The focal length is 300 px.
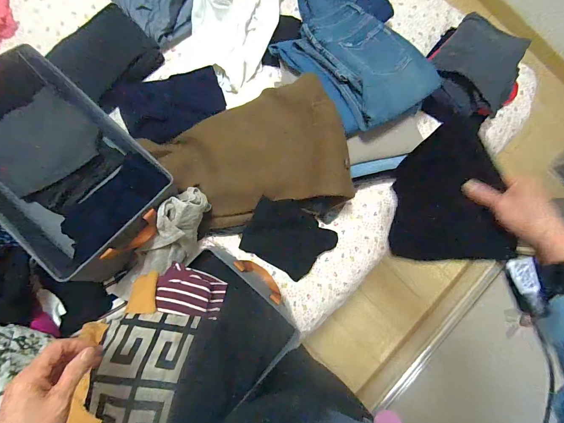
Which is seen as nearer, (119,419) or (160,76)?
(119,419)

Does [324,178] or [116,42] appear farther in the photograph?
[116,42]

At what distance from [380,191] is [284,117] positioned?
348 mm

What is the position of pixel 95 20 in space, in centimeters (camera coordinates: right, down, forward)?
(-55.5, -57.0, 86.5)

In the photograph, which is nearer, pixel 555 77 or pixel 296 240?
pixel 296 240

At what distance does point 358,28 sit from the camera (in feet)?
2.489

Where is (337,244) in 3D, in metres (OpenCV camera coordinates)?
(0.158, 0.093, 0.850)

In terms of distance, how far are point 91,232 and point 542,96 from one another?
2508 millimetres

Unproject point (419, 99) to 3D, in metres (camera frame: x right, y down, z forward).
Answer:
(0.342, -0.280, 0.742)

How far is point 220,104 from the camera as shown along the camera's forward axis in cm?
85.4

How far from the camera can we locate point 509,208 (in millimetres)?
413

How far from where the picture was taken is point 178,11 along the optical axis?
0.843 m

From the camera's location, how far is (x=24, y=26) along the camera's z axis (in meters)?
0.833

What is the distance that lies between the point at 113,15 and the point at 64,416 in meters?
1.003

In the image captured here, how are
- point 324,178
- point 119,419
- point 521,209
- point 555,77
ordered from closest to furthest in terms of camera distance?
point 521,209, point 119,419, point 324,178, point 555,77

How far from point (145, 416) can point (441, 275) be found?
4.167 ft

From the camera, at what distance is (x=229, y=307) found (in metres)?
0.634

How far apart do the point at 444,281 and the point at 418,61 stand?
0.986 metres

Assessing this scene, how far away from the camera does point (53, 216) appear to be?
792 mm

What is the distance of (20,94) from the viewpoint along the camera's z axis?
716 millimetres

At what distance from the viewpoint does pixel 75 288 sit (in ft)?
2.390

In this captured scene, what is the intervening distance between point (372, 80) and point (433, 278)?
102.8 centimetres

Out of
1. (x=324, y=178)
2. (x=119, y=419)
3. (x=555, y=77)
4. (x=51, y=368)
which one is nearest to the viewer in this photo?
(x=51, y=368)
